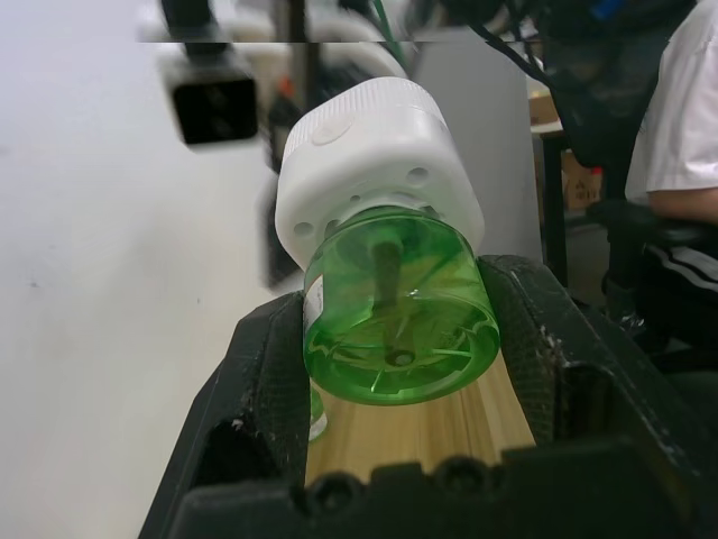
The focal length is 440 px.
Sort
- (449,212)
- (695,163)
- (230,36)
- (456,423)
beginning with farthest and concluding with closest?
1. (695,163)
2. (456,423)
3. (230,36)
4. (449,212)

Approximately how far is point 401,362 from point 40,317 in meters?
0.24

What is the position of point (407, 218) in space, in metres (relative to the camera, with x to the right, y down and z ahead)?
(0.011, -0.011, 0.099)

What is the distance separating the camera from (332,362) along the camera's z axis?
9.2 cm

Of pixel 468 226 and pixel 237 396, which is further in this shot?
pixel 468 226

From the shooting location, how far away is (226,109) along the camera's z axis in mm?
191

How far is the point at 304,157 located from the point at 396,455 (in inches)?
10.17

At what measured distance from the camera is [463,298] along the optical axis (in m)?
0.09

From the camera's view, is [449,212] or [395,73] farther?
[395,73]

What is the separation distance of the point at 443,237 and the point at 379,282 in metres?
0.02

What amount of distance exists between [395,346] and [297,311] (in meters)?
0.02

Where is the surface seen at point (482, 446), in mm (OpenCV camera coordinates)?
(85, 122, 304)

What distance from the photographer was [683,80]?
0.73 m

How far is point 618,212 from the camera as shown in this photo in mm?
863

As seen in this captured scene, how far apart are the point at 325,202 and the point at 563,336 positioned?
0.215ft

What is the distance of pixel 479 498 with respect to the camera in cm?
5.3

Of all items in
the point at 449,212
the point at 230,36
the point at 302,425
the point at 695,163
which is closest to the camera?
the point at 302,425

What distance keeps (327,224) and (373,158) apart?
2.1 centimetres

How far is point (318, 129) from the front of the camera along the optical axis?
0.12m

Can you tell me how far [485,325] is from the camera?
0.287ft

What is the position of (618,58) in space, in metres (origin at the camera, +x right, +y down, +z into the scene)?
(0.496, -0.401, 0.838)

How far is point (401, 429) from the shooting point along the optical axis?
336mm

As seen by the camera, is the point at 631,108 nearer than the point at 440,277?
No
